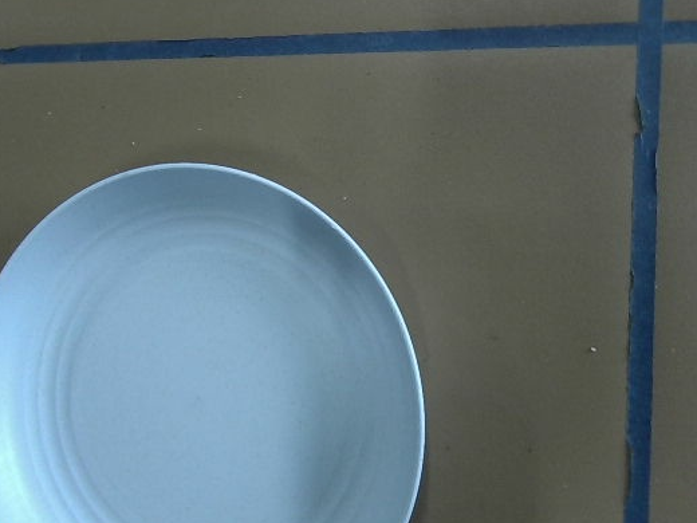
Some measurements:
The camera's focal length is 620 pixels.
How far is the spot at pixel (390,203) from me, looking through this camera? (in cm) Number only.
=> 29.2
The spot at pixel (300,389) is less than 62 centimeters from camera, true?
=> Yes
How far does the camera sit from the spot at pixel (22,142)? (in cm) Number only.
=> 33.7
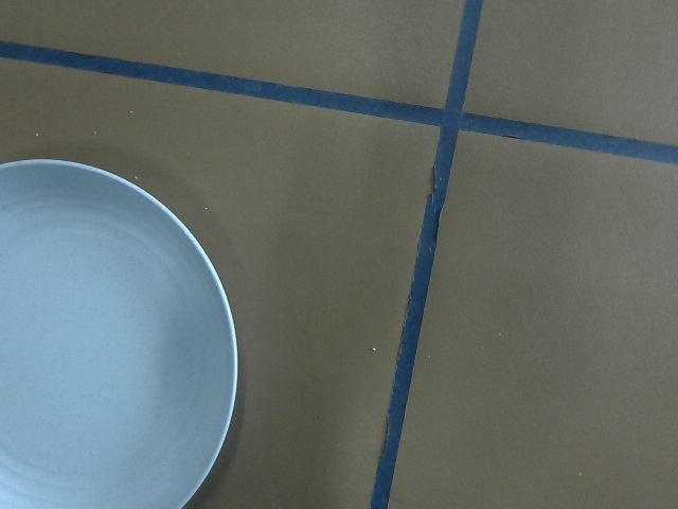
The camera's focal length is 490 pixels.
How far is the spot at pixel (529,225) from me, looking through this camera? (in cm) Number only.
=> 28.1
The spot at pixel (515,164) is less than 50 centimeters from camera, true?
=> Yes
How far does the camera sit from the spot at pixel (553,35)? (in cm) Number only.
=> 27.9
